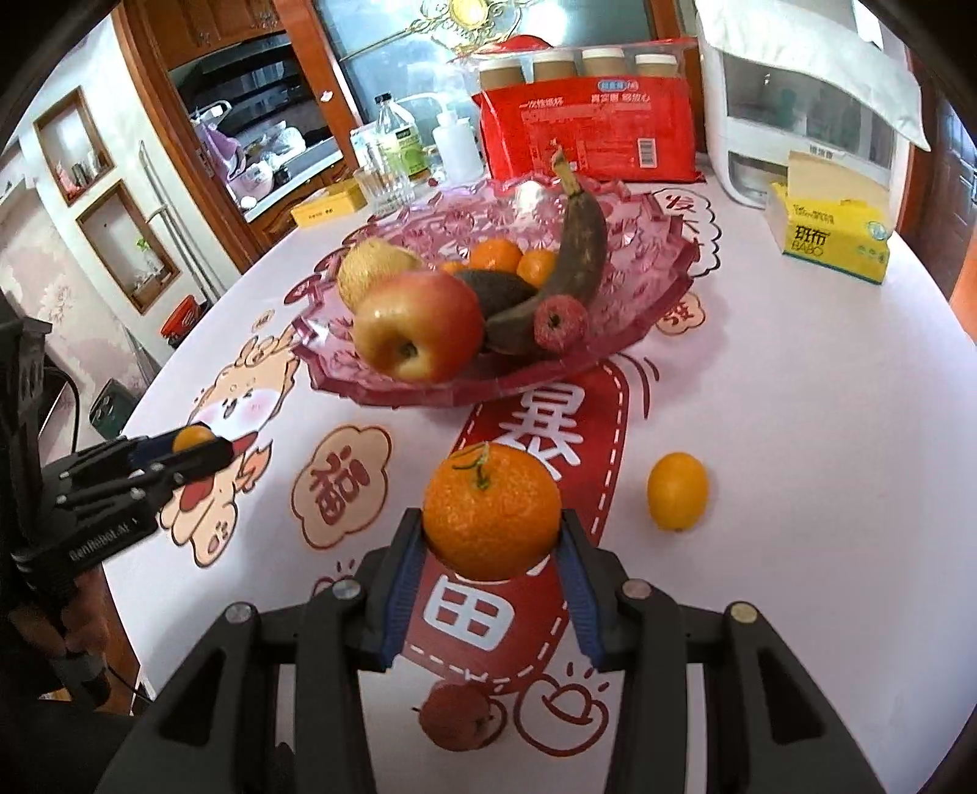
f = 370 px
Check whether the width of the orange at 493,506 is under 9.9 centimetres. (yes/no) Yes
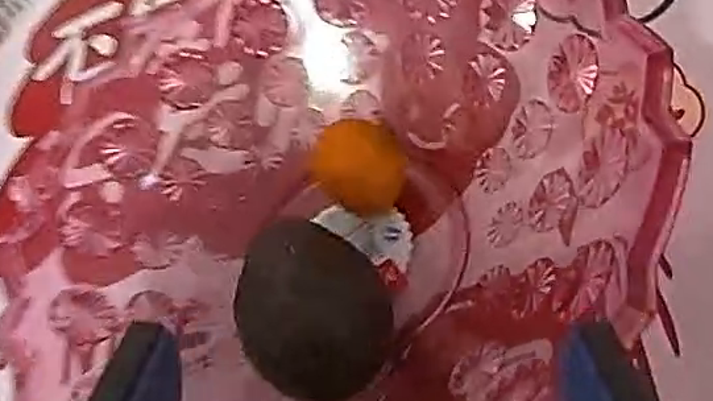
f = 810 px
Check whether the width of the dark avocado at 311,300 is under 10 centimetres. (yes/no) Yes
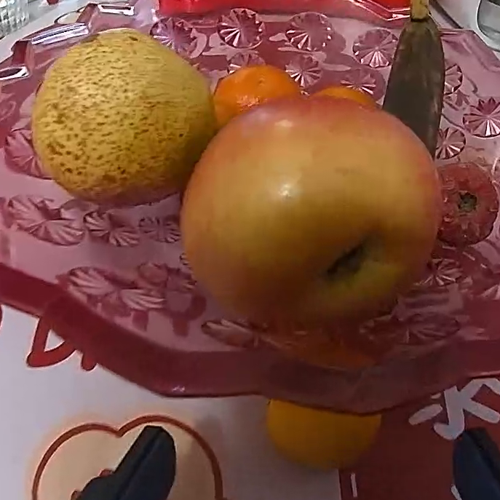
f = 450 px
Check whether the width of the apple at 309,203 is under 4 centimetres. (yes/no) No
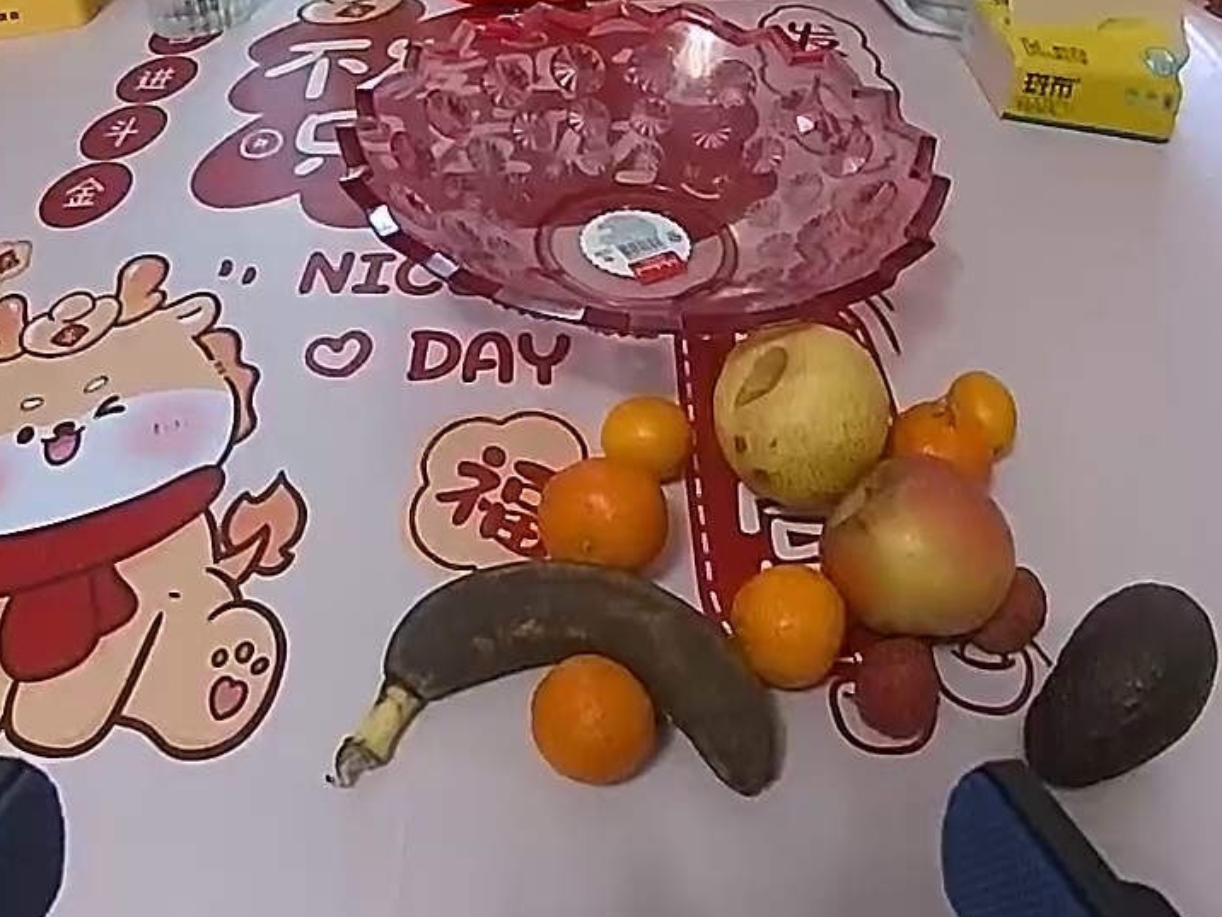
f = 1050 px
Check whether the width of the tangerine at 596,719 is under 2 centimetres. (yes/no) No
